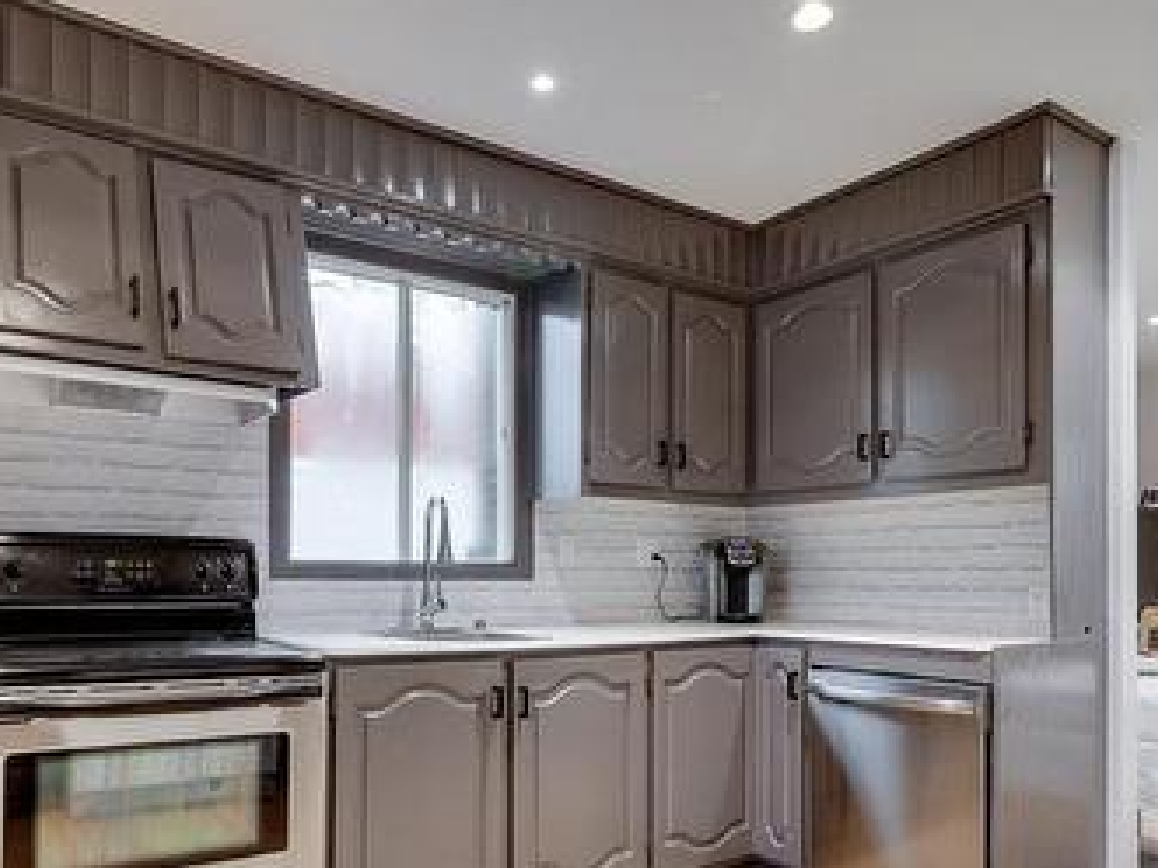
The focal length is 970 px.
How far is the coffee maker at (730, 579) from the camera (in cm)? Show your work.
Edges: (733, 537), (733, 622)
Actual size ≈ 34.6 cm
Size in the image = 622 − 537 = 85 px
Depth = focal length × actual size ÷ size in the image = 970 × 34.6 ÷ 85 = 394.8 cm
